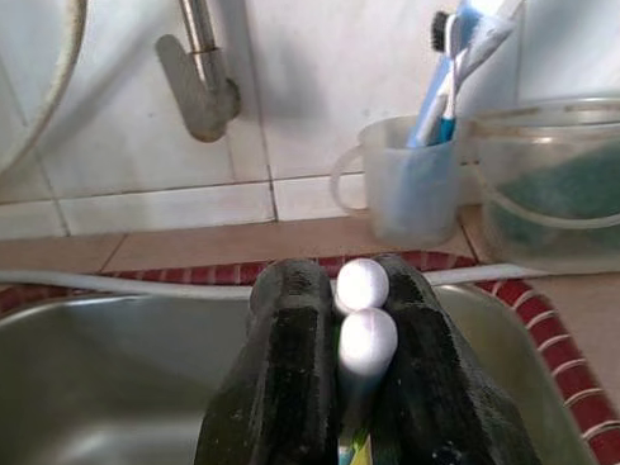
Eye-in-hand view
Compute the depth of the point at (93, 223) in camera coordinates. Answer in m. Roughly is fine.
I'd say 0.45 meters.
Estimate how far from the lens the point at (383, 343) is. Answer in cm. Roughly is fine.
Roughly 7 centimeters.
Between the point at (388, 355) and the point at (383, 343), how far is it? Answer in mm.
The distance is about 2 millimeters.
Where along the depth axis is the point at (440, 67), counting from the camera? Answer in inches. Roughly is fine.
Maybe 12 inches.
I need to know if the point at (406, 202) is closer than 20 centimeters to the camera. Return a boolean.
false
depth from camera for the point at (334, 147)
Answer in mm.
407 millimeters or so.
